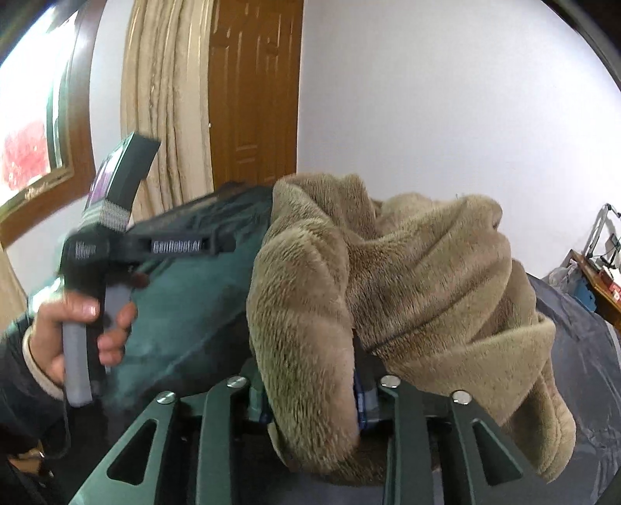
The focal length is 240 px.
Q1. Is point column 393, row 287 more in the foreground than point column 369, row 131? (Y/N)
A1. Y

Q2. Seen from the camera, which is farther off, point column 268, row 311 or point column 313, row 139?
A2. point column 313, row 139

Q3. I want to know how far the fleece garment at pixel column 408, row 280 is from the camera. Spell it out.
A3. five inches

